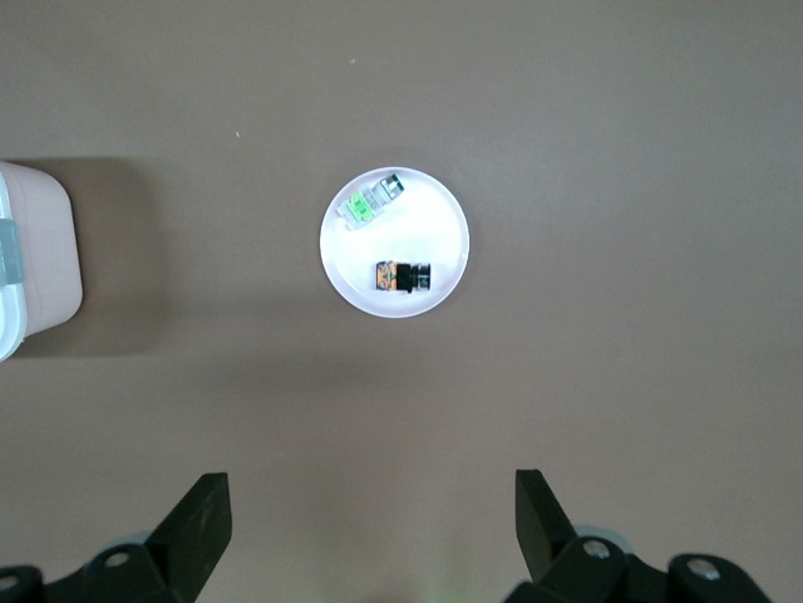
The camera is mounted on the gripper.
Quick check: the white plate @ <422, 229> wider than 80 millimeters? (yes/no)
Yes.

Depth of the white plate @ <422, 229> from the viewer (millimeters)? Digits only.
610

